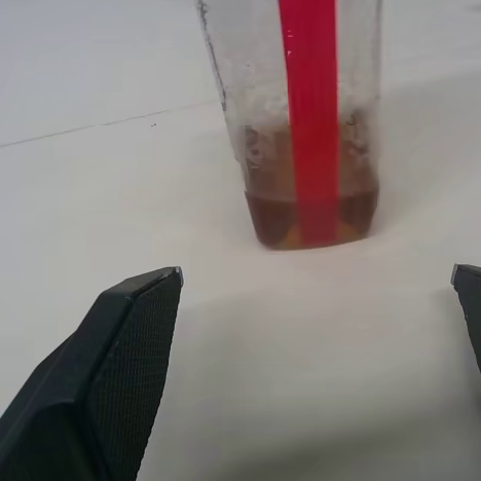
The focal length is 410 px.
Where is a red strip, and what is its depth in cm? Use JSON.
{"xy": [306, 13], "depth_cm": 9.9}
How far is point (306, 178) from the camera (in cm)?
12.1
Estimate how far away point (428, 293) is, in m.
0.11
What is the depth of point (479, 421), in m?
0.09
